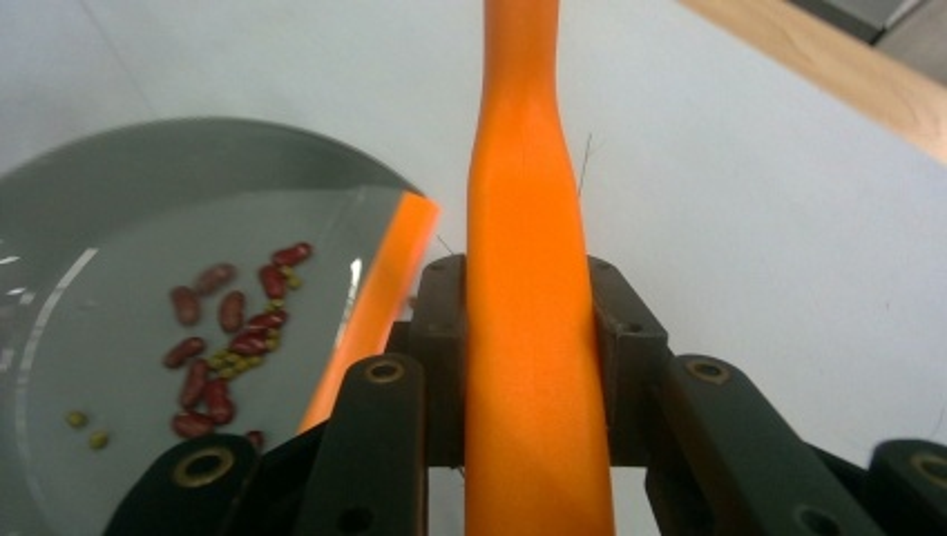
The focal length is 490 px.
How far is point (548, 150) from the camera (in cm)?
10.6
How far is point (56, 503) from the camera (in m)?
0.154
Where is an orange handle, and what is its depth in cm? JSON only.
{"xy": [537, 447], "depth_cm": 7.3}
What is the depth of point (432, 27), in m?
0.277
